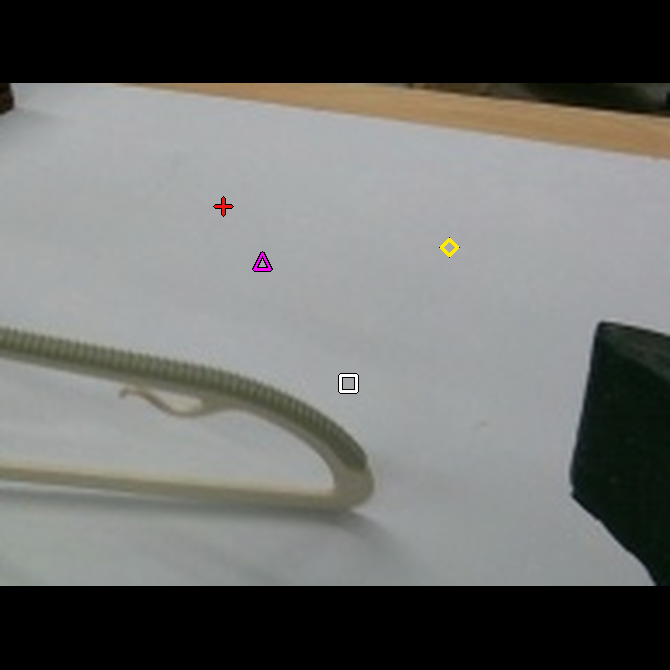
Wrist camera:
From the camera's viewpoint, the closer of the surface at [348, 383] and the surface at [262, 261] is the surface at [348, 383].
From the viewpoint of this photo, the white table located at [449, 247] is 36.8 cm away.
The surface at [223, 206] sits 41.0 cm from the camera.
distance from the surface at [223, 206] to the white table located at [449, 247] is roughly 12.5 cm
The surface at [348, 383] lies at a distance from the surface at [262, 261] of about 9.6 cm.
